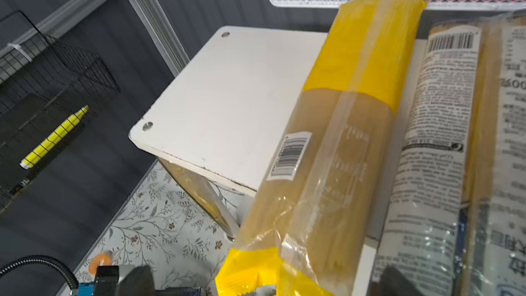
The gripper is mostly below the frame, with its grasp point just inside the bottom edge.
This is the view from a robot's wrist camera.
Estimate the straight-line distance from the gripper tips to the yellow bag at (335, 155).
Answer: around 110 millimetres
